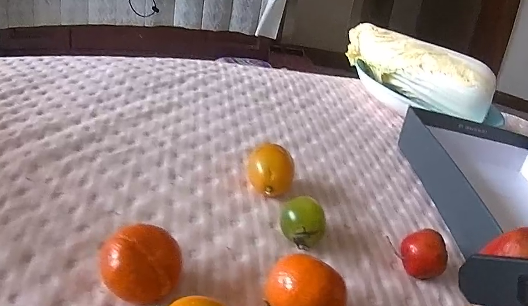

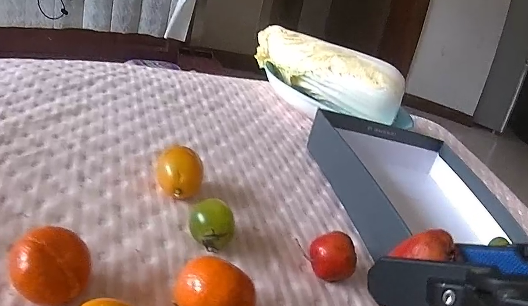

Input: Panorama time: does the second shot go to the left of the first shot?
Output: no
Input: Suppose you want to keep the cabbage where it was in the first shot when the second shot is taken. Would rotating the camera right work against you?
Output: yes
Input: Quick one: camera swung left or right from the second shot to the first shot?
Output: left
